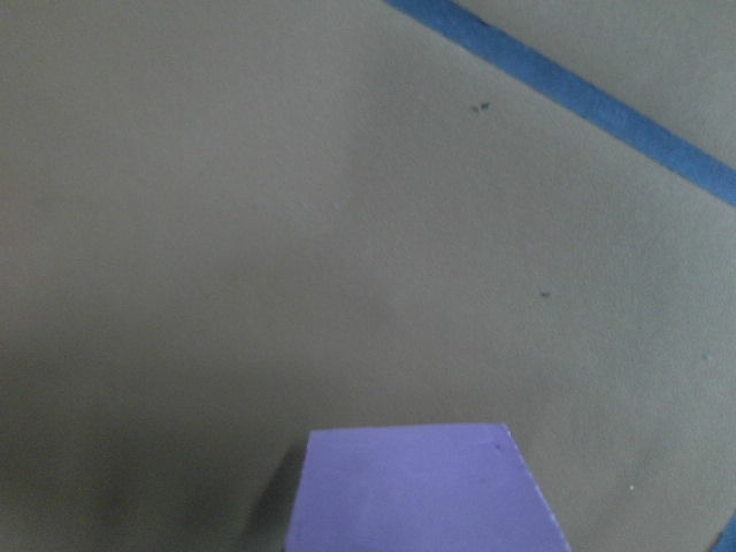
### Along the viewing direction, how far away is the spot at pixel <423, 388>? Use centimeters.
21.9

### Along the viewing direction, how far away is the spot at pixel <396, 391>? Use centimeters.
21.8

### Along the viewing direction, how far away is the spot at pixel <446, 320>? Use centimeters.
21.9

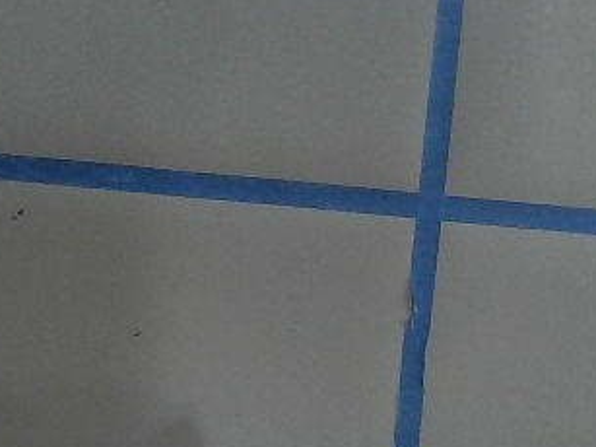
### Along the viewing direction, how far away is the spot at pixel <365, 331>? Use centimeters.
34.9

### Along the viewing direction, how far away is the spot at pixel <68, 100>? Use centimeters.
34.4

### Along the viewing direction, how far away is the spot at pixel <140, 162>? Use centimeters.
34.5

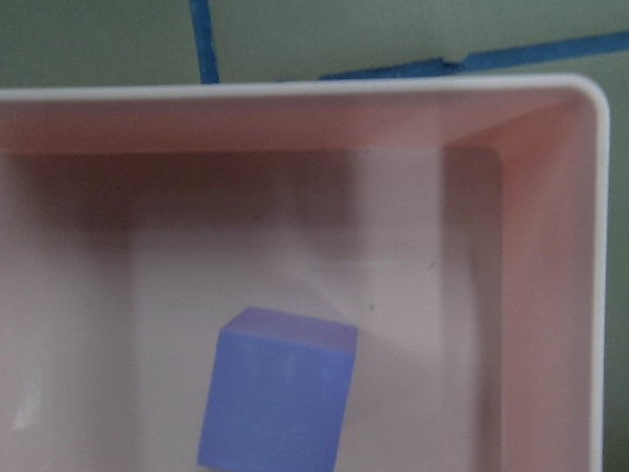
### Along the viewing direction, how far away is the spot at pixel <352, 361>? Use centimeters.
24.0

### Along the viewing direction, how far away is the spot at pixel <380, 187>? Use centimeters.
29.6

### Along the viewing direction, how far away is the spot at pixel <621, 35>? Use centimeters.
28.5

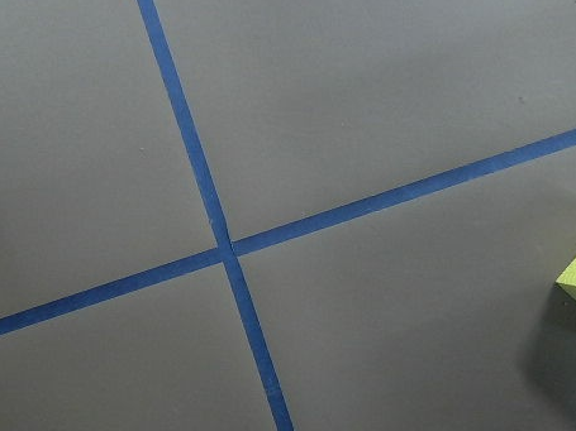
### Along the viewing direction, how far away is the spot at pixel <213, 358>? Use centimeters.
36.7

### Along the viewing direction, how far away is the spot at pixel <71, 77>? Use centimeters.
37.0

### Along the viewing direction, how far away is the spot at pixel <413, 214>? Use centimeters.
36.8

